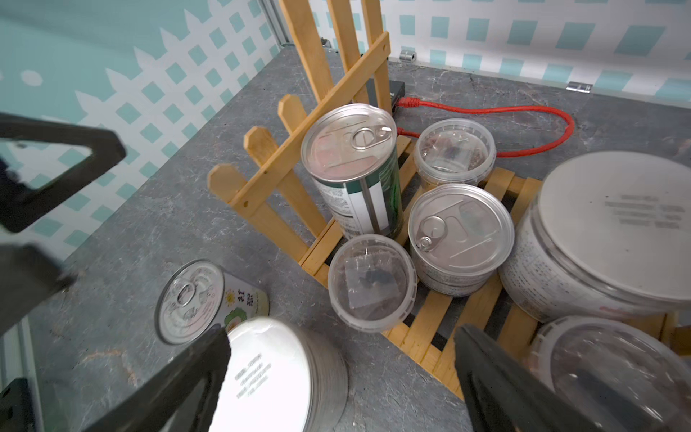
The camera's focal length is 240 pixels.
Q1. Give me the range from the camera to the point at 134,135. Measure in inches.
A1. 19.6

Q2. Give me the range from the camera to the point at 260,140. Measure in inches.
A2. 7.1

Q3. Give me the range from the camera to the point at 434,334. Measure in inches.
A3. 8.5

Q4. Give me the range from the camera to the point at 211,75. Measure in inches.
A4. 22.1

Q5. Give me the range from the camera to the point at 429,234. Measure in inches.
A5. 7.8

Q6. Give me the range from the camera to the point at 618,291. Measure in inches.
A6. 4.8

